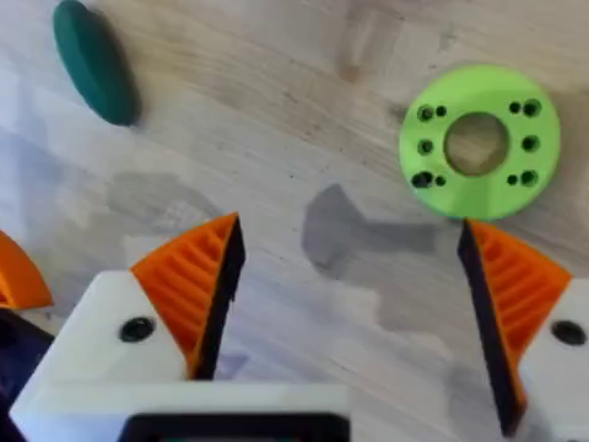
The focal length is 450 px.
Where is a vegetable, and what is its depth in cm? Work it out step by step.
Position in the image: (93, 62)
Edges: (68, 75), (122, 51)
Span in the image = sqrt((122 - 68)^2 + (75 - 51)^2) = 59 px
True span ≈ 4.2 cm
Depth = focal length * true span / span in the image = 450 * 4.2 / 59 = 32.0 cm
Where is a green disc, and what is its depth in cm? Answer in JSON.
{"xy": [477, 143], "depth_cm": 27.7}
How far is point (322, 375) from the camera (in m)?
0.324
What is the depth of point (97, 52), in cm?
31.0
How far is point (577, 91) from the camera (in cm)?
26.4
